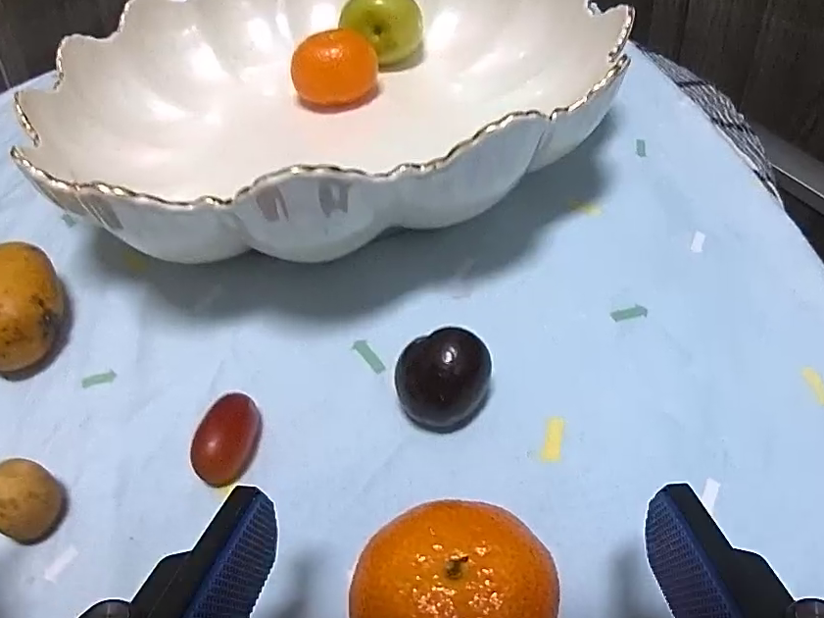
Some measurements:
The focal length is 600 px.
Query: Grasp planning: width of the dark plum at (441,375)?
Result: Somewhere near 28 mm.
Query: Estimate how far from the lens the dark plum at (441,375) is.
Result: The depth is 164 mm.
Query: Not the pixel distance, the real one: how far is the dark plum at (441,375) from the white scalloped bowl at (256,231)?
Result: 69 mm or so.
